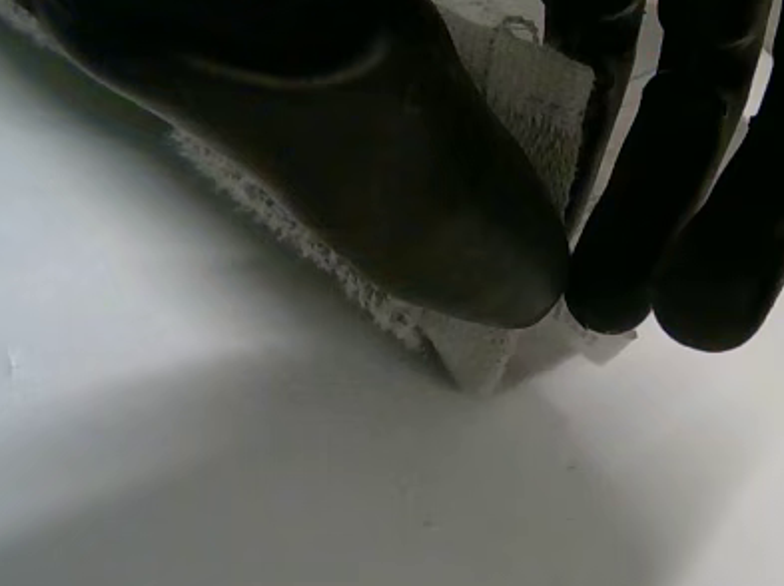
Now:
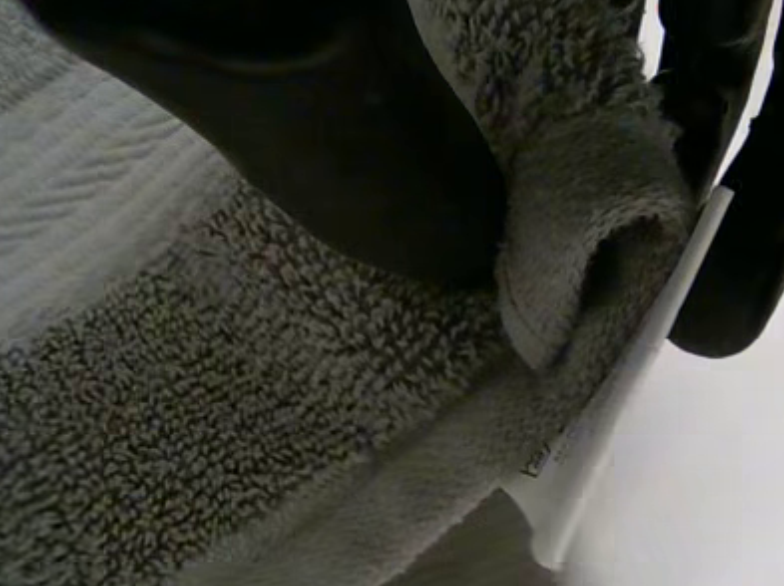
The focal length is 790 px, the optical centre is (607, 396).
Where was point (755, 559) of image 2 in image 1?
out of view
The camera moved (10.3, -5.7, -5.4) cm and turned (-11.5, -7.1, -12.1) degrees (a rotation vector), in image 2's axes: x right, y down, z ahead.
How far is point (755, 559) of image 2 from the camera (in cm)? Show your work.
In image 1: out of view, so can't triangulate
Depth by eye ≈ 34.5 cm
